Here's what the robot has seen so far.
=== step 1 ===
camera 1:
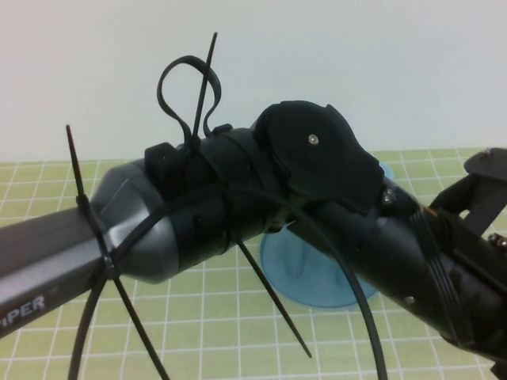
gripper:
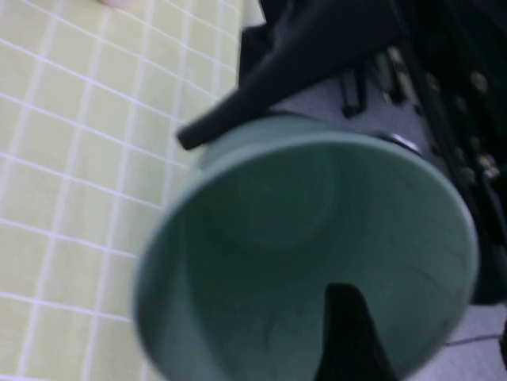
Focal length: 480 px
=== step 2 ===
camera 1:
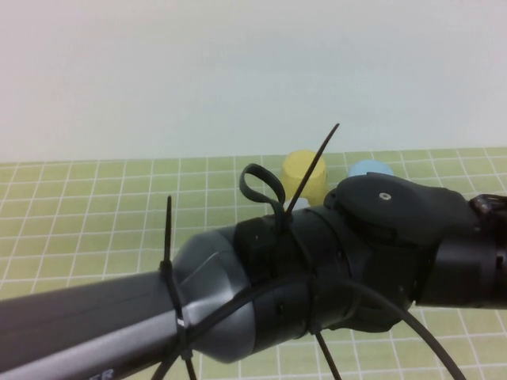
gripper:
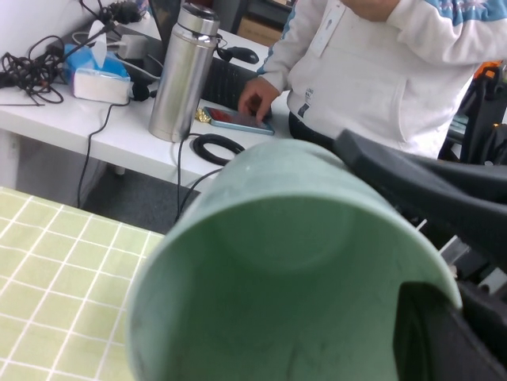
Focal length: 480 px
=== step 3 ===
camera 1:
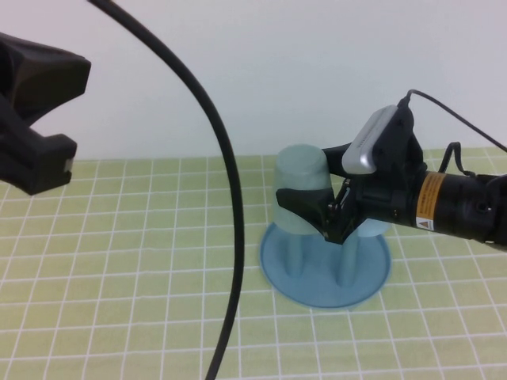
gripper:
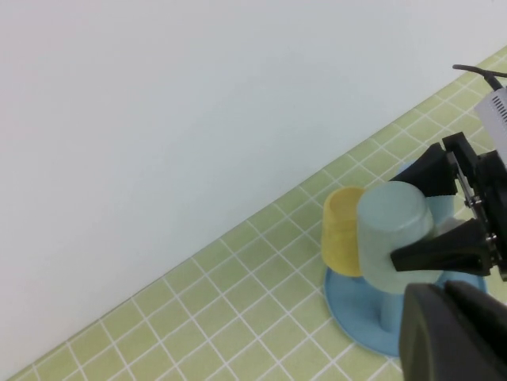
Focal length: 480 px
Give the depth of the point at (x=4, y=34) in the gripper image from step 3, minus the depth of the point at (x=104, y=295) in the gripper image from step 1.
3.3 inches

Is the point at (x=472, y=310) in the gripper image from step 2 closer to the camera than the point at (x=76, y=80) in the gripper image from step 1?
Yep

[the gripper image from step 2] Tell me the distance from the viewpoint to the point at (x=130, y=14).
41.3 inches

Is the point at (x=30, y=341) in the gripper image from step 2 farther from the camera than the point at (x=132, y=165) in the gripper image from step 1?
Yep

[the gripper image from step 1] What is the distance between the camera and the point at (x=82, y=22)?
12.1 inches

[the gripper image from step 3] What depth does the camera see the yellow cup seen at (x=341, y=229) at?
19.3 inches

